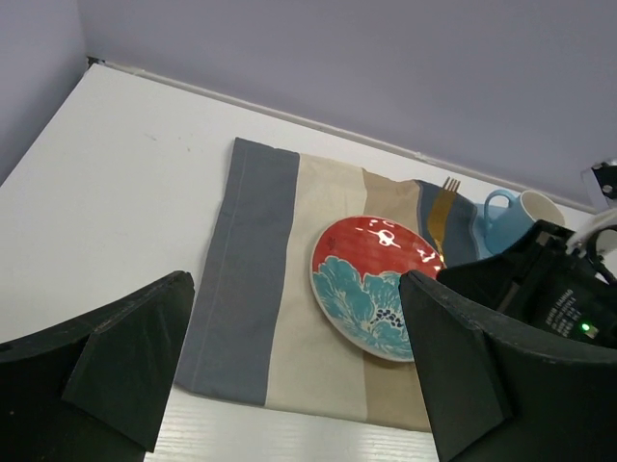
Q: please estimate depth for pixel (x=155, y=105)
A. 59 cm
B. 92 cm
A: A
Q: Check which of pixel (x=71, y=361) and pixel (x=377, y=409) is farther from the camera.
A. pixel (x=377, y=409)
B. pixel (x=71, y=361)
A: A
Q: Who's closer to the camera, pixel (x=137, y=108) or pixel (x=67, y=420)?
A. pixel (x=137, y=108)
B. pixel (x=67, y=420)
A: B
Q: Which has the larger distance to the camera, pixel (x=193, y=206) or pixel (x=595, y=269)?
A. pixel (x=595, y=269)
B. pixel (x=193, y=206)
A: B
